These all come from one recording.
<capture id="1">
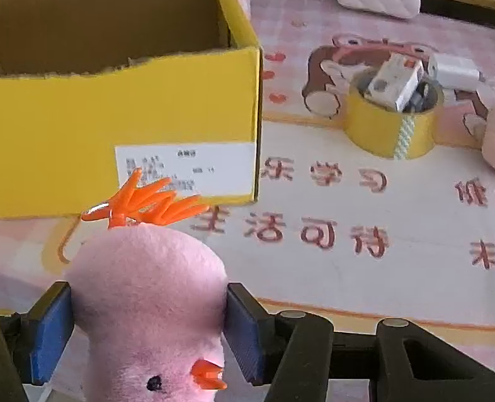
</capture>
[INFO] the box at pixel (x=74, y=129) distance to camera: 267 mm
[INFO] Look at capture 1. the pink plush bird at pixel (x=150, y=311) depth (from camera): 125 mm
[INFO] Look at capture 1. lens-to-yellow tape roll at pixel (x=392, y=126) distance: 359 mm
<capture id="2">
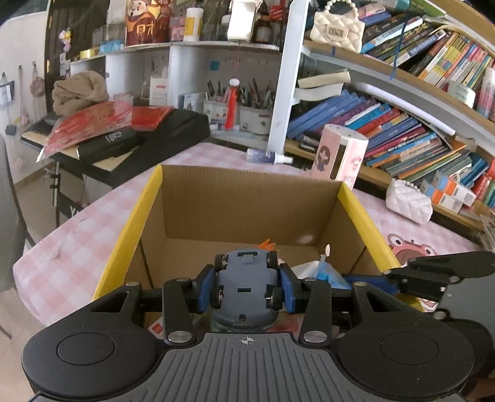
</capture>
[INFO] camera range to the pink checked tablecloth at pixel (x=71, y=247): 271 mm
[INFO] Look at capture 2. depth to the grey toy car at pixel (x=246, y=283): 122 mm
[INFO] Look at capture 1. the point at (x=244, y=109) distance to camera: 279 mm
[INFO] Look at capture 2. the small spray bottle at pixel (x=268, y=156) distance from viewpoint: 560 mm
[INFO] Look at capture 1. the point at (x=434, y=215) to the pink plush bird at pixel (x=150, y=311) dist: 265 mm
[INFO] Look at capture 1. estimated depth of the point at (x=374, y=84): 367 mm
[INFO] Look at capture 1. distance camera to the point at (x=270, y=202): 337 mm
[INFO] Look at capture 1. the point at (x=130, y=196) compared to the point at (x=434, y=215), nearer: The point at (x=130, y=196)
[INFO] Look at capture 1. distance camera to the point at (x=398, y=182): 358 mm
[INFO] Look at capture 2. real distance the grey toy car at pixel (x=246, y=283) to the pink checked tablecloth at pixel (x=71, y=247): 306 mm
